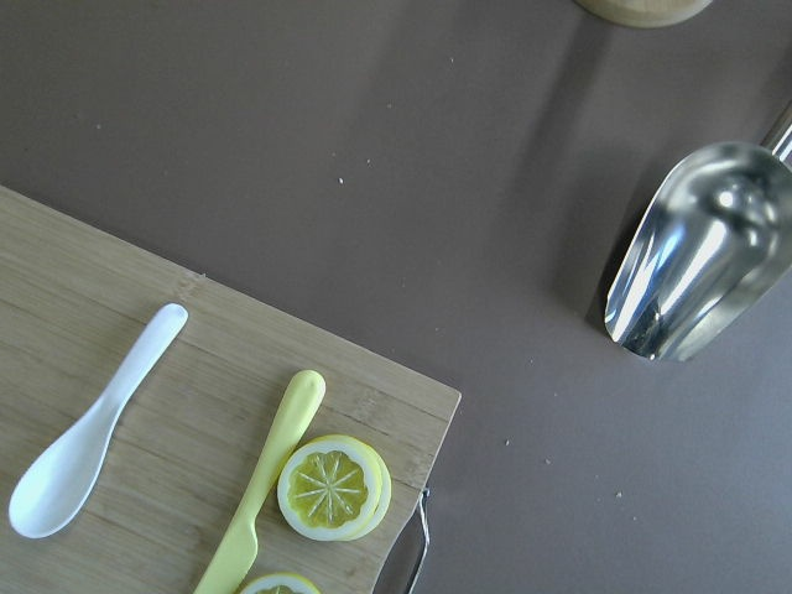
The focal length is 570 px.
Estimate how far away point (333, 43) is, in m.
0.427
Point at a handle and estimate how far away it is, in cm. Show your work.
Location: (303, 395)
Edge pixels: (241, 519), (315, 371)
Size in the image = √((315 - 241)² + (519 - 371)²) = 165 px
True size ≈ 9.2 cm
Distance = focal length · true size / size in the image = 570 · 9.2 / 165 = 31.8 cm
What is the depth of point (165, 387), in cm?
35.5
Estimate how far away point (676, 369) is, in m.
0.395
